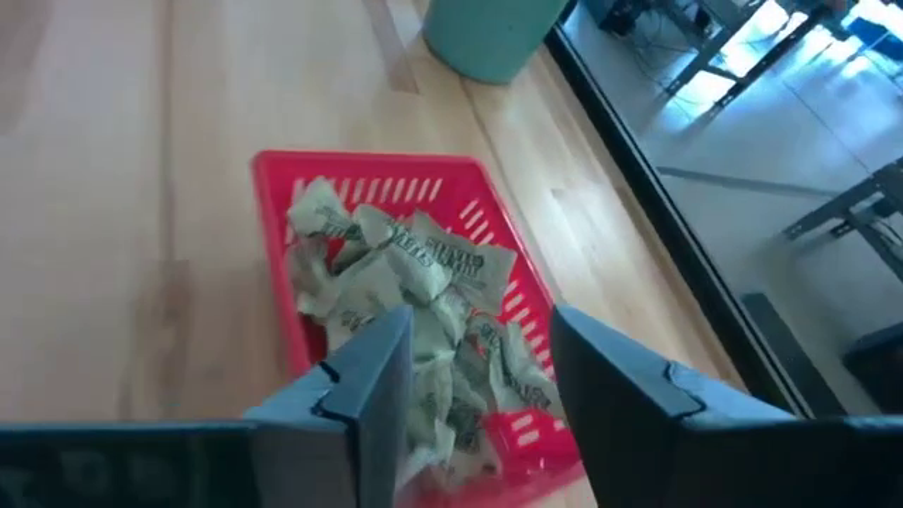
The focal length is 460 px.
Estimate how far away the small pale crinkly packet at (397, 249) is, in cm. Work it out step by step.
Real size ≈ 5.3 cm
Endpoints: (357, 208), (438, 292)
Apparent size = sqrt((438 - 357)^2 + (292 - 208)^2) = 117 px
Depth = focal length * real size / apparent size = 460 * 5.3 / 117 = 20.8 cm
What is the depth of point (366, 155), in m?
0.206
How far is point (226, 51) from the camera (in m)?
0.287
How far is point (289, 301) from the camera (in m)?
0.153
